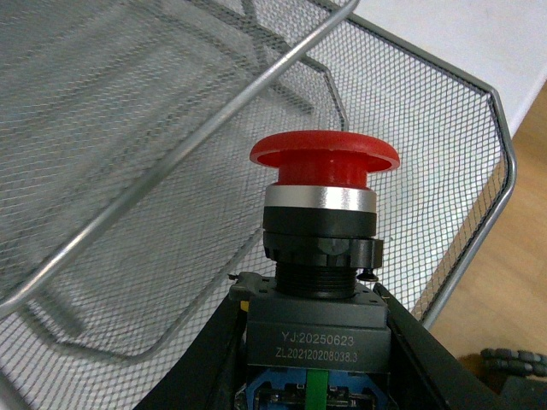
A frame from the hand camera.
What's the distance from my viewpoint to the button seen at (x=324, y=214)? Reply in plain English.
=> Roughly 7.7 centimeters.
Less than 20 centimeters from the camera: is that where the spot at (x=313, y=225) is? Yes or no?
=> Yes.
What is the depth separation between the spot at (x=373, y=315) and the spot at (x=483, y=318), the farther of the two? Reply in plain English.
=> 85.0 centimeters.
distance camera the spot at (x=462, y=263)
Reply in plain English.
=> It's 14.0 centimeters away.
depth of the spot at (x=292, y=278)
Reply in plain English.
=> 8.0 centimeters.
How much is the distance from the button seen at (x=324, y=214) to the spot at (x=320, y=305)? Reply in plain English.
=> I'd say 2.0 centimeters.
